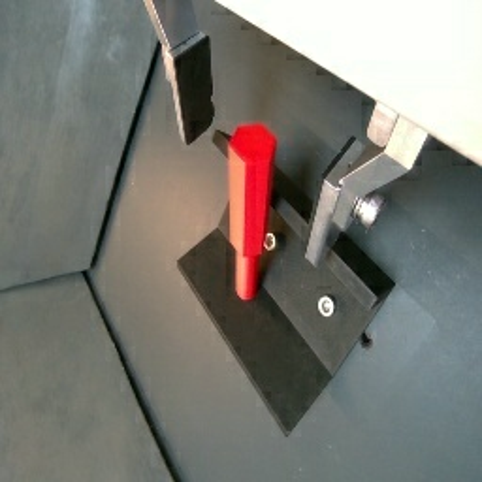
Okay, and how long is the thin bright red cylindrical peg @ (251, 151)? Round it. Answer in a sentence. The longest measurement of the thin bright red cylindrical peg @ (251, 151) is around 10 centimetres.
